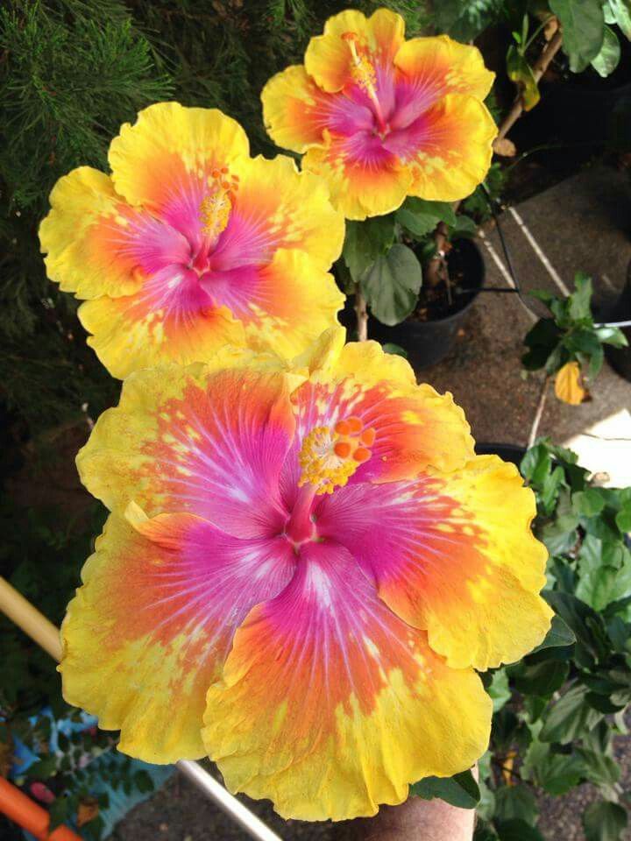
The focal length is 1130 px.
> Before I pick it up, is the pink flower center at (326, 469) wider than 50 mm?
Nope.
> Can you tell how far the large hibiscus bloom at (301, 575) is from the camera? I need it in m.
It's 0.459 m away.
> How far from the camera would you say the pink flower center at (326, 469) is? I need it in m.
Its depth is about 0.450 m.
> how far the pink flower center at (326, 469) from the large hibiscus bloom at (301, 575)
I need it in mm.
About 46 mm.
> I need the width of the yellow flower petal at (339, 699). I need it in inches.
Looks like 4.1 in.
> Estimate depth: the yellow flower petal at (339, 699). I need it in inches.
Looks like 16.9 in.
